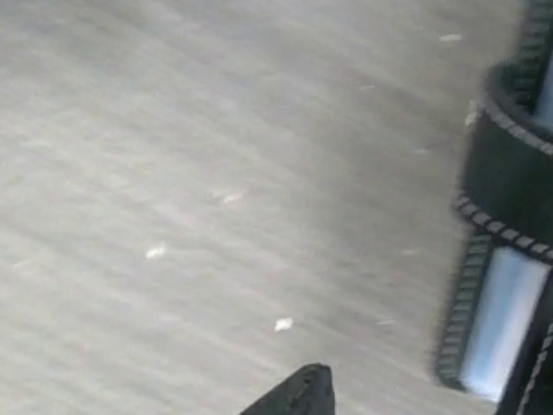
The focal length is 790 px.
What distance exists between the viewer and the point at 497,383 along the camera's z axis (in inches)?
6.84

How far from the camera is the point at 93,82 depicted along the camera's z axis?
195mm

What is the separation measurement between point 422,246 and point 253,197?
0.134 ft

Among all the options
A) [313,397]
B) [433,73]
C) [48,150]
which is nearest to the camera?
[313,397]

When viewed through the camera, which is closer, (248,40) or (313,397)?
(313,397)

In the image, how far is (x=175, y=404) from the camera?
20.8 centimetres

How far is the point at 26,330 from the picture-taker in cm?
21.3

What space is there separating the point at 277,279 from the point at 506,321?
5.7cm

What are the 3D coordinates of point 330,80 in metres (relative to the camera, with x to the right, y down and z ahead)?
(0.013, -0.028, 0.181)

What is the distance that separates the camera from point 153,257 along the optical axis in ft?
0.659

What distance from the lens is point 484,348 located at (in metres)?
0.176

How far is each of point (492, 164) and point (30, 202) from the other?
0.116m

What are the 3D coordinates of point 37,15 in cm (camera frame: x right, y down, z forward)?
(-5.0, -4.1, 19.5)

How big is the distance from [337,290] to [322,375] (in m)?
0.053

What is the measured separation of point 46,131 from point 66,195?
0.015 metres

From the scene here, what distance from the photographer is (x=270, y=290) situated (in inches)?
7.69

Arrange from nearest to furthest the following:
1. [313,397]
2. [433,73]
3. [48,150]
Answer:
[313,397] < [433,73] < [48,150]

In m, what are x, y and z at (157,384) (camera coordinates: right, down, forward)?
(-0.029, 0.045, 0.208)

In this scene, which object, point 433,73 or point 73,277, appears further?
point 73,277

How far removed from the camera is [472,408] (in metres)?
0.189

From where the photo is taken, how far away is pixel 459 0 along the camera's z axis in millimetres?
171

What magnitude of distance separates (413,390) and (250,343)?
42 mm
